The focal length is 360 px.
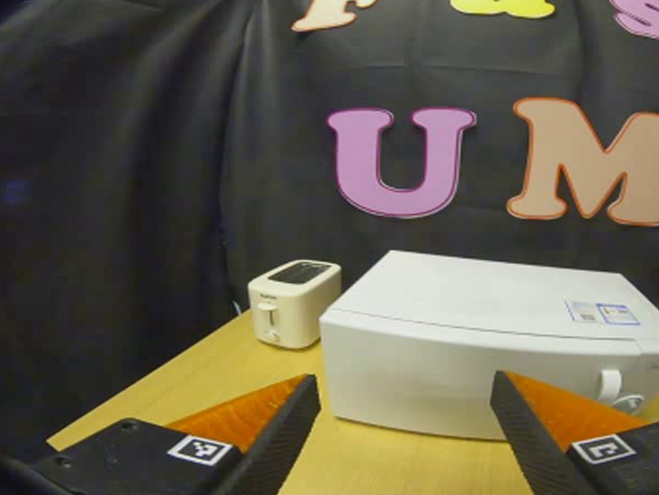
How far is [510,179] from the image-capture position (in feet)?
1.951

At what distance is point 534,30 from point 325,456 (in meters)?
0.926

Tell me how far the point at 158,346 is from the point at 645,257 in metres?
1.135

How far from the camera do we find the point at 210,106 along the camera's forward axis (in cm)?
80.4

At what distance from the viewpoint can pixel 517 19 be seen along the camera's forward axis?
0.503 meters

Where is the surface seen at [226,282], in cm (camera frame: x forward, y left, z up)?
(100.3, 30.4, -11.3)

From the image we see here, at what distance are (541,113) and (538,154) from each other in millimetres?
93

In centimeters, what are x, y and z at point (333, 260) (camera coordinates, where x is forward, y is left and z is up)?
(82.0, -1.0, -3.3)

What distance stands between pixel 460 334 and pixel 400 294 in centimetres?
11.5

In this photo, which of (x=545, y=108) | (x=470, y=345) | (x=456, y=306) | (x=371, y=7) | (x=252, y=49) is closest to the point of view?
(x=470, y=345)

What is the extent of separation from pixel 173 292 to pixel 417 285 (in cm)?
65.0

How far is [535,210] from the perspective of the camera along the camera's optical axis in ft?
1.902

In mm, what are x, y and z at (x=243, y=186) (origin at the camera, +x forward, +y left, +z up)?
(852, 219, 170)

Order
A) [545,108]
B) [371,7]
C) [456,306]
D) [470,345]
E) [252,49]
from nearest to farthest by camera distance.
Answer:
1. [470,345]
2. [456,306]
3. [545,108]
4. [371,7]
5. [252,49]

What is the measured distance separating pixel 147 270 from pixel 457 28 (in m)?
0.902

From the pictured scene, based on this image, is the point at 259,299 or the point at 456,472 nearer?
the point at 456,472

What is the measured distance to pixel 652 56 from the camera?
0.360m

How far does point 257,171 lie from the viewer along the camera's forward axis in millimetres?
833

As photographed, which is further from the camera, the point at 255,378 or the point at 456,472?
the point at 255,378

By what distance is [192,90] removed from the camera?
73.9 centimetres

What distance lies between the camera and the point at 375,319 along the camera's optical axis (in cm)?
34.7

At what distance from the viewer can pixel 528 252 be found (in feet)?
2.011

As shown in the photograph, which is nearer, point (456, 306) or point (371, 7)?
point (456, 306)
